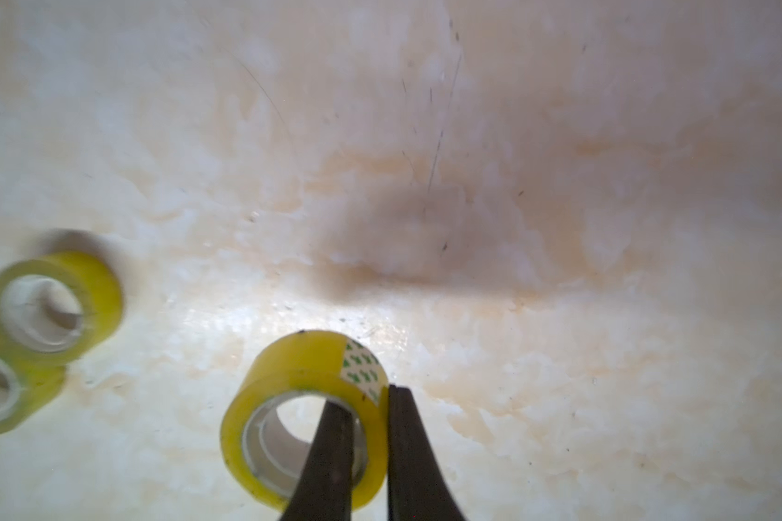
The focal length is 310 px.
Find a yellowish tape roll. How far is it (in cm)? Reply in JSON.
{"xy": [54, 303], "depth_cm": 15.8}
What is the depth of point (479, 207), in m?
0.155
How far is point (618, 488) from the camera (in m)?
0.180
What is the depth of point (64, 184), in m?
0.151
